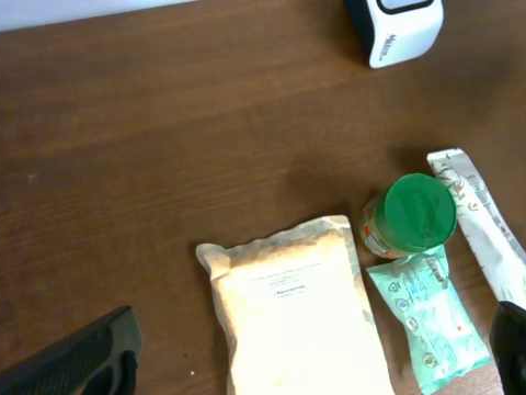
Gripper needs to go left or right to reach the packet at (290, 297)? Left
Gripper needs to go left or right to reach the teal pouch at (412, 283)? Right
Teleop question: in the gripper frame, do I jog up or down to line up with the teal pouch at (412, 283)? Down
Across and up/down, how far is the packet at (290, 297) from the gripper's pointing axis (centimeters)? Left by 2 centimeters and down by 15 centimeters
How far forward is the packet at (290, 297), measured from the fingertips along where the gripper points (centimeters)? 18 centimeters
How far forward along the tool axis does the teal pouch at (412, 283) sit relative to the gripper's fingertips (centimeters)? 19 centimeters
